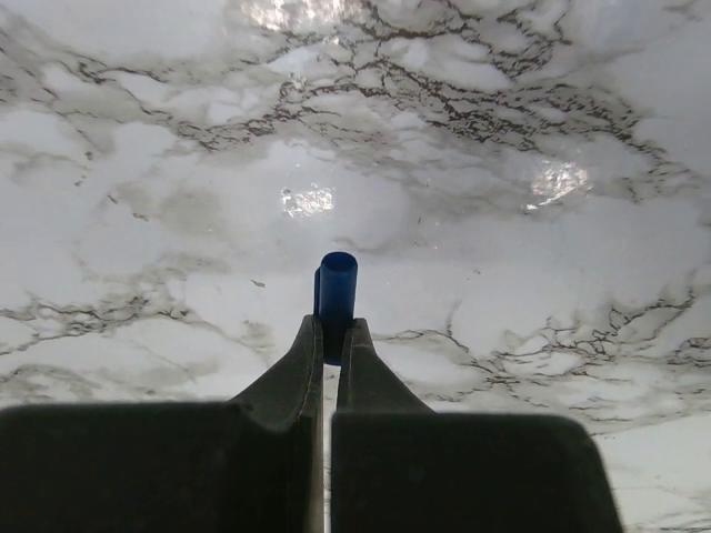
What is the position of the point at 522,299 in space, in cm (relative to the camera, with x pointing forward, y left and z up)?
(17.7, -6.7, -1.1)

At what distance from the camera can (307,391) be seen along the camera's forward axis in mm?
85

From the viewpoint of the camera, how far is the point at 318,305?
0.461 feet

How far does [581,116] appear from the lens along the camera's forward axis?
14.0 centimetres

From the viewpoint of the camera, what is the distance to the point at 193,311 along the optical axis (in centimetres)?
19.7

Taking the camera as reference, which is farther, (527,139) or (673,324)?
(673,324)

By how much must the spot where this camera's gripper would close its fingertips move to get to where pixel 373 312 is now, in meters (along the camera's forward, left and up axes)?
(0.038, -0.013, 0.001)

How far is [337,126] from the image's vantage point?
0.150 metres

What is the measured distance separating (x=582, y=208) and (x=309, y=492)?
0.448 ft

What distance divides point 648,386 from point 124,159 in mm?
240

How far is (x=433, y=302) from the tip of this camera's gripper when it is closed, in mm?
50

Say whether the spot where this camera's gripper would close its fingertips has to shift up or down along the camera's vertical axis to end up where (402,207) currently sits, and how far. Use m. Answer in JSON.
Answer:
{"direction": "up", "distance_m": 0.043}

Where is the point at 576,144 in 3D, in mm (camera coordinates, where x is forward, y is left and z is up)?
(145, -73, 43)

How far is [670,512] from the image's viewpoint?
23.5cm

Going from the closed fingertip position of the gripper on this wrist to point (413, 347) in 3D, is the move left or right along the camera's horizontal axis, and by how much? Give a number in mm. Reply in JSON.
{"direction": "right", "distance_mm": 31}

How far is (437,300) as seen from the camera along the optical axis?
181 millimetres

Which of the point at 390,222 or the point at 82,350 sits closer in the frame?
the point at 390,222

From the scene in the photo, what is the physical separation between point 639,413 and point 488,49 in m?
0.177

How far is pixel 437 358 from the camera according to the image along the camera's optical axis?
0.197 m

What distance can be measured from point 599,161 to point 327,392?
12.2cm

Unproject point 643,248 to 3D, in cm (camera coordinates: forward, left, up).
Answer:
(16.1, -10.6, 0.9)

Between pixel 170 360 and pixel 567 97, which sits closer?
pixel 567 97

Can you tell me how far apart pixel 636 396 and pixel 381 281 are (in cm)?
13.0

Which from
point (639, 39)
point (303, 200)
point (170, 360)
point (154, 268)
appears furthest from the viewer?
point (170, 360)

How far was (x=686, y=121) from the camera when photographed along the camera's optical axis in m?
0.138

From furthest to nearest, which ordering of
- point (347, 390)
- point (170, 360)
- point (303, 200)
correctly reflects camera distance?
point (170, 360) → point (303, 200) → point (347, 390)

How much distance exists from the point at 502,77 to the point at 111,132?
139mm
